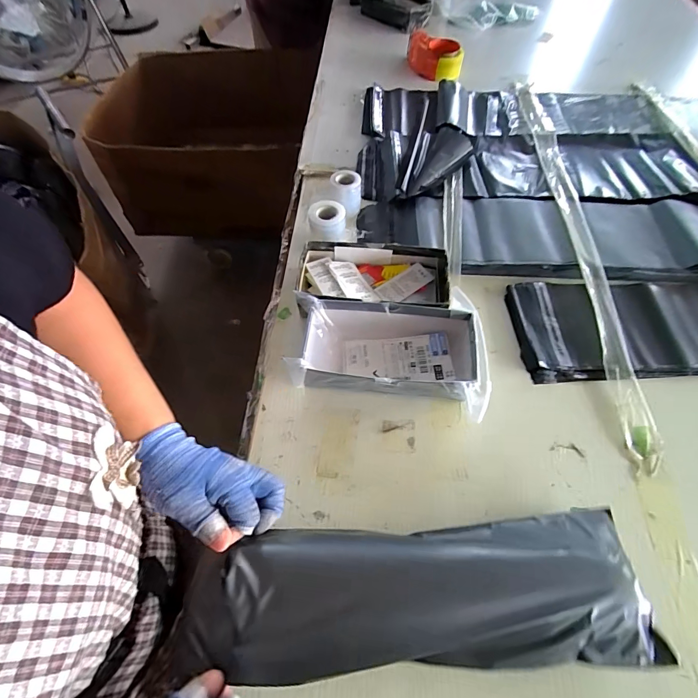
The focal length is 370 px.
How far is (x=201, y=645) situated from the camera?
29.6cm

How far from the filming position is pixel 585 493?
423 millimetres

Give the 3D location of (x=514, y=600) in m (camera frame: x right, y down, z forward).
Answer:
(0.142, 0.216, 0.319)

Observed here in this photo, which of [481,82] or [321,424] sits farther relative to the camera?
[481,82]

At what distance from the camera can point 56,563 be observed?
19.2 cm

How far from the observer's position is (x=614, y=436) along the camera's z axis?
1.490 ft

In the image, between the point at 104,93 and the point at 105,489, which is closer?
the point at 105,489

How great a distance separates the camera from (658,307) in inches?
20.90

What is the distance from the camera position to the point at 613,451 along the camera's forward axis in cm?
44.6

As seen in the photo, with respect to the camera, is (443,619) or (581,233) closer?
(443,619)

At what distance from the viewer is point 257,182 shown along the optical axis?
4.174 feet

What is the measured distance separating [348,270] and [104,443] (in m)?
0.416

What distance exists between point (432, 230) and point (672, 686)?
59.0 centimetres

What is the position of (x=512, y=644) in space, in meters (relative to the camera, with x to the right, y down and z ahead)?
(0.137, 0.248, 0.312)

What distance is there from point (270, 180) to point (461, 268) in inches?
36.75

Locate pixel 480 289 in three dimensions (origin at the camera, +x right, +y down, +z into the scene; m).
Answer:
(0.207, -0.093, 0.586)

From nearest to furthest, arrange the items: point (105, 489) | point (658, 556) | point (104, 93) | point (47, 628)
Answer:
1. point (47, 628)
2. point (105, 489)
3. point (658, 556)
4. point (104, 93)

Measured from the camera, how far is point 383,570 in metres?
0.335

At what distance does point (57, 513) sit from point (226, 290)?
60.49 inches

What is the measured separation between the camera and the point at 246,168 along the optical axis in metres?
1.251

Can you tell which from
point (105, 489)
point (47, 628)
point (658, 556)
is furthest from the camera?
point (658, 556)

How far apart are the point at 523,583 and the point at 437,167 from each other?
633 mm

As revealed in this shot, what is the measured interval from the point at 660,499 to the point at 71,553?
0.547 m
